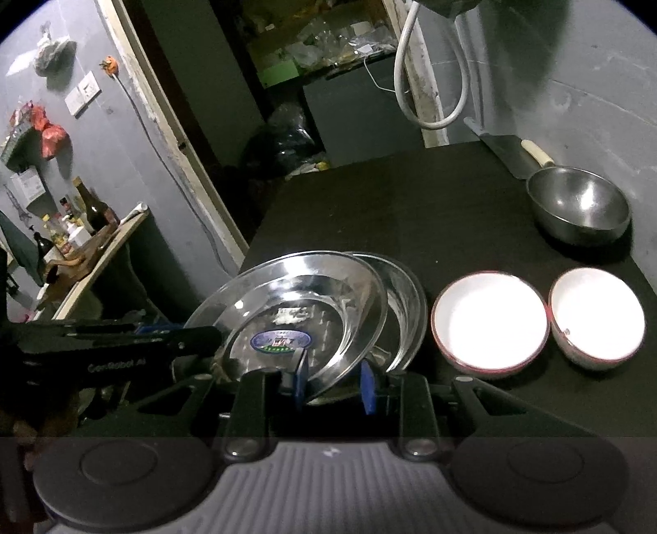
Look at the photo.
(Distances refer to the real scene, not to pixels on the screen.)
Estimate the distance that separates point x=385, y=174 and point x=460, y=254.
23.2 centimeters
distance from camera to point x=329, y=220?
42.1 centimeters
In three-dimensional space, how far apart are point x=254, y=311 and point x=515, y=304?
19.3 centimeters
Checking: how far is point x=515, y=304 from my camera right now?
19.3 centimeters
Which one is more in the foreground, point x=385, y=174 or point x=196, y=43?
point x=385, y=174
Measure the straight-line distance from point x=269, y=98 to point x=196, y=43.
59.8 centimeters
